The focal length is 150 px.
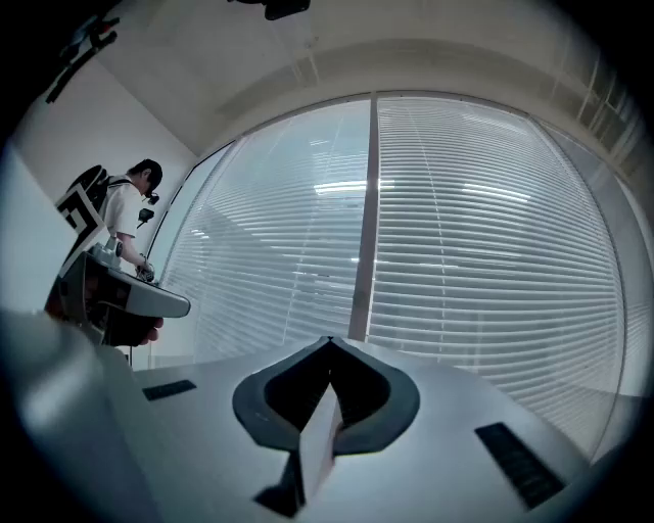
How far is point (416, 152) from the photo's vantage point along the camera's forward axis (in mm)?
388

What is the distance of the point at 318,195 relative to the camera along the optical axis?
450mm

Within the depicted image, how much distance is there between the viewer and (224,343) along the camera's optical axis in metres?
0.37

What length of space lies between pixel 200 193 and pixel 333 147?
0.95 meters

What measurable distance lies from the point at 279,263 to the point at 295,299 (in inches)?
4.56

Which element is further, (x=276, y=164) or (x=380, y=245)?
(x=276, y=164)

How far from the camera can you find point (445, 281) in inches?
10.25

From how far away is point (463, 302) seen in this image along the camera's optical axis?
0.23 meters

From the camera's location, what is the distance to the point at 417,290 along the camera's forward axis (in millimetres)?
273

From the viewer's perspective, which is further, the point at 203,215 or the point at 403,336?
the point at 203,215

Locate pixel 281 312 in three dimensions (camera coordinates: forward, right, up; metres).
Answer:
(0.354, -0.114, -0.127)

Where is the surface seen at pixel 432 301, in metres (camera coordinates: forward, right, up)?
(0.257, 0.198, -0.081)

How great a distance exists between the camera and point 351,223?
0.38 m

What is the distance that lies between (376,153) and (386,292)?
0.43 m

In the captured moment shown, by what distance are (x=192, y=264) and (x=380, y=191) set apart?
31.83 inches

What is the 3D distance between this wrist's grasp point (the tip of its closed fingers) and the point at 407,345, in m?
0.23

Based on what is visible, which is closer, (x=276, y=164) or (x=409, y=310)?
(x=409, y=310)

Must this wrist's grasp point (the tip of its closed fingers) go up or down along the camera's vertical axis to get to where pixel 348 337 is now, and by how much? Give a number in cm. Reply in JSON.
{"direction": "down", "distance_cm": 9.9}

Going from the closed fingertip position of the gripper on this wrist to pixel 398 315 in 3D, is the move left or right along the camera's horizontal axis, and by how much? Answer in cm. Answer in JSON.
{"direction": "right", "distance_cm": 13.9}

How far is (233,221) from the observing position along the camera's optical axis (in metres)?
0.56

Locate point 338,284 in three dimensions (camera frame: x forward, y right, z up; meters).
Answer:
(0.334, 0.022, -0.055)

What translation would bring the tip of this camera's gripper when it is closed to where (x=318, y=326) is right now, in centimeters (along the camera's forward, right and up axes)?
(20.8, -1.5, -9.0)

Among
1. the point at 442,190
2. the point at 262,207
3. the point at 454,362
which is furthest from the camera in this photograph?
the point at 262,207

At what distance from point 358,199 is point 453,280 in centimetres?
29.6

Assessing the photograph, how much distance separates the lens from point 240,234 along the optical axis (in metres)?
0.51

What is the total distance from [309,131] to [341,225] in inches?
24.97

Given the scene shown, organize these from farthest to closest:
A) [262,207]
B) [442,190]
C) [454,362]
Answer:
[262,207]
[442,190]
[454,362]
